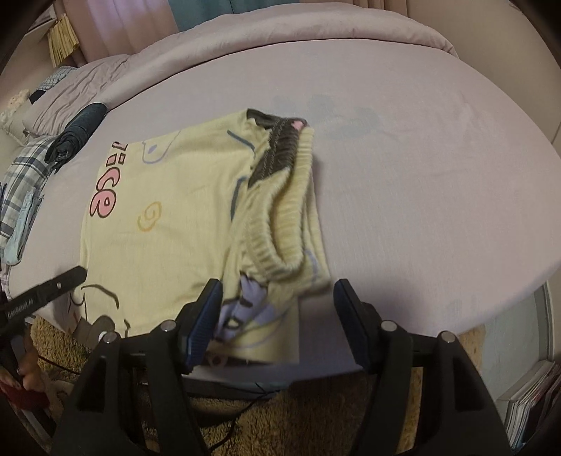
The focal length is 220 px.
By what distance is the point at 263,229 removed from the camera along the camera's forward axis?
10.8cm

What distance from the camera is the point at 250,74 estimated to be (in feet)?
0.965

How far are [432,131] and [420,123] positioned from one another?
1.5 cm

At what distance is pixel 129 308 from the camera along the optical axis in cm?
12.6

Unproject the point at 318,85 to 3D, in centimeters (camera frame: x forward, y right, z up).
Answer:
(23.1, 5.0, 18.9)

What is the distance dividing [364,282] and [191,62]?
66.5 centimetres

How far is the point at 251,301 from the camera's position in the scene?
0.109 meters

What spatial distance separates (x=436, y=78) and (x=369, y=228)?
0.349 meters

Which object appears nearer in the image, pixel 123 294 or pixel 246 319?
pixel 246 319

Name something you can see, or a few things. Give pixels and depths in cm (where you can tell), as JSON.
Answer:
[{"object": "folded duvet", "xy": [281, 31]}, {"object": "ribbed waistband", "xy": [284, 210], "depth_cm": 12.0}]

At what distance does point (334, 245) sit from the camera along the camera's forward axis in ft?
0.405

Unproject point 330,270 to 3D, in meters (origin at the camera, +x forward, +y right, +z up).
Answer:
(0.116, 0.028, -0.023)

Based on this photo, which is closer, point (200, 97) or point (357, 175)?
point (357, 175)

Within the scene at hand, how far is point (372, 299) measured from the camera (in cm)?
10.5

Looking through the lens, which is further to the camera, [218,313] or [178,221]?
[178,221]

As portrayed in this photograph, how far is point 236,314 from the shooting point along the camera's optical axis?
10.8cm

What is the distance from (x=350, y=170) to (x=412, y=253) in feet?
0.241

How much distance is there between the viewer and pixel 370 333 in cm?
6.8
